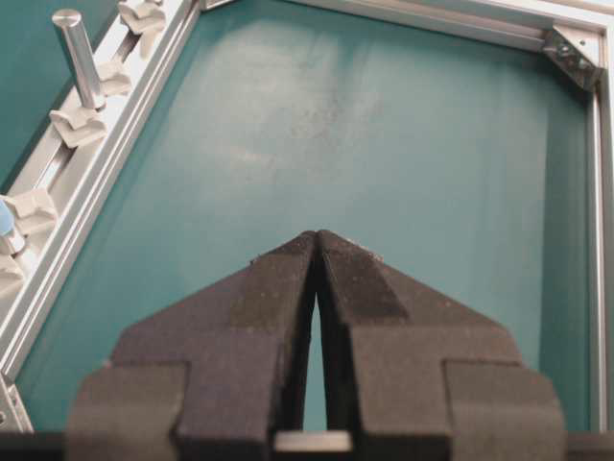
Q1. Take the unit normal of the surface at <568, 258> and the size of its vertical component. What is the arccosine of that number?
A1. approximately 0°

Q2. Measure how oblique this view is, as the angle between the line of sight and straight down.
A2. approximately 31°

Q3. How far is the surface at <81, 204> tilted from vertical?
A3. approximately 2°

